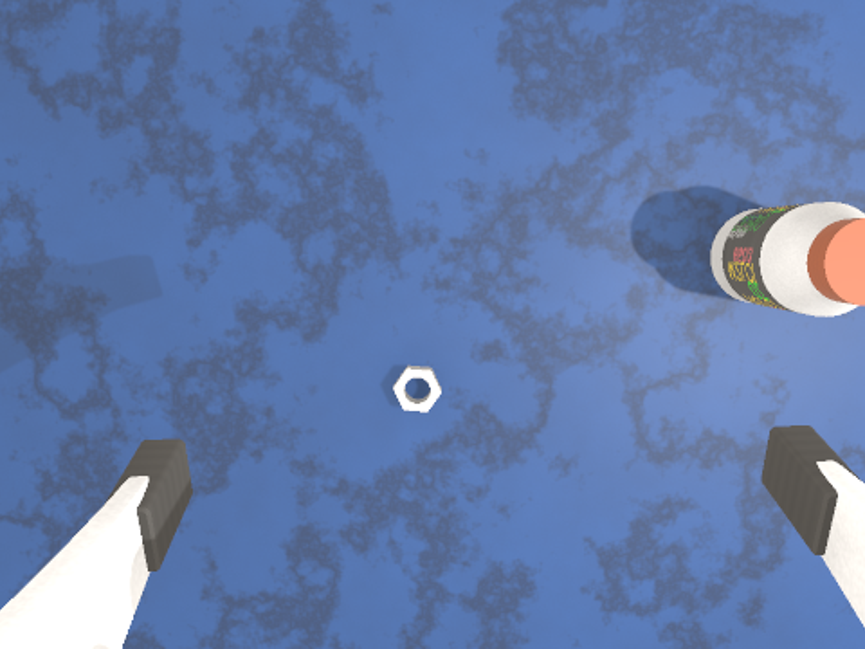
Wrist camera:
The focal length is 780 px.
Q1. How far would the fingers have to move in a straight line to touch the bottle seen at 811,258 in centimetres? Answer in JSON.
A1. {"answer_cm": 19.4}

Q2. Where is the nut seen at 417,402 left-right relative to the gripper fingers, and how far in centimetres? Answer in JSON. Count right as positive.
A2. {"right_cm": -1.0}

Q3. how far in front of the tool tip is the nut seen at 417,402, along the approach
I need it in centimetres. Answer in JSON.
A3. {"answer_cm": 20.2}

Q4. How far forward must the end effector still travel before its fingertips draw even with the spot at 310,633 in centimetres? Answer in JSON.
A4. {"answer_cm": 17.9}

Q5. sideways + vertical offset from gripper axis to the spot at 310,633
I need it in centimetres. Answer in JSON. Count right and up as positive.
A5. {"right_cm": -6.3, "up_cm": -21.3}

